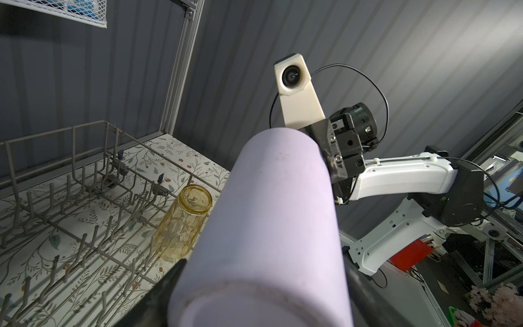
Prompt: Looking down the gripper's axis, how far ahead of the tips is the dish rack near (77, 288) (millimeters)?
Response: 107 millimeters.

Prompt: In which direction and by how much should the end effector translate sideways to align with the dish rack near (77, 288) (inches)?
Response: Left: 11.2 inches.

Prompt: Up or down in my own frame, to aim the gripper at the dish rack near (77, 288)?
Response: Down.

